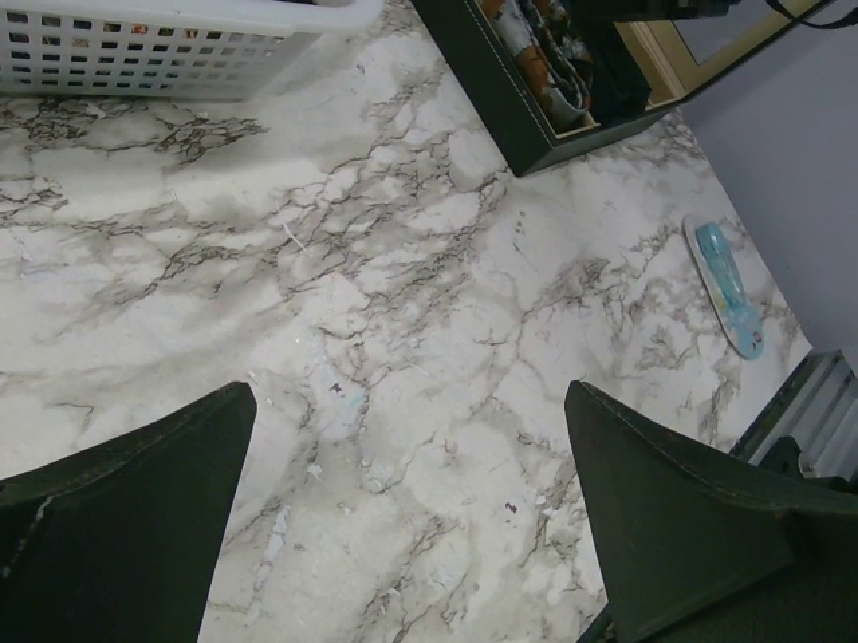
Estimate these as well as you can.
Question: Is the tool tip left of the fabric near (x=550, y=52)?
Answer: yes

Question: how far forward along the gripper's pointing direction is the fabric near (x=550, y=52) relative to the finger tips
Answer: Looks like 0.354 m.

Question: Along the gripper's pointing direction, how far is the fingertip plane from the white basket near (x=109, y=47)?
Answer: Around 0.159 m to go.

Question: Side offset from my fingertips to the white basket near (x=109, y=47)?
Answer: From here, 0.135 m to the left.

